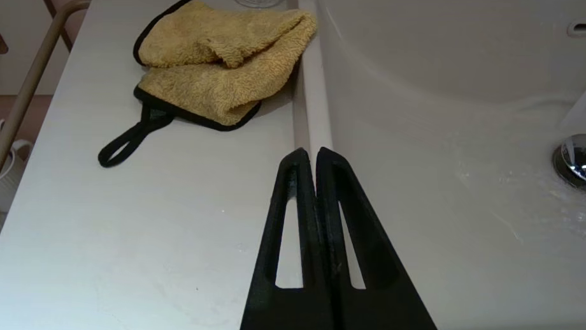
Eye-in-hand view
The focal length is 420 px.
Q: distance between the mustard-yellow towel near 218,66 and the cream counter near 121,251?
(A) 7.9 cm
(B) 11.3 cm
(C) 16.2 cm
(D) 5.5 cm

C

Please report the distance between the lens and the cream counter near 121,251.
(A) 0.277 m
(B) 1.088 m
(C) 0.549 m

A

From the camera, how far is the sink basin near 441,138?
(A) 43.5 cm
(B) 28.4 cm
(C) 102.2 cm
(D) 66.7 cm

A

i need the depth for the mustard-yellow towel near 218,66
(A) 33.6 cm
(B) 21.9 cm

A

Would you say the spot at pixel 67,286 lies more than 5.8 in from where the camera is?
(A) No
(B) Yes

B

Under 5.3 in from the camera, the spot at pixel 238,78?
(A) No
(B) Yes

A

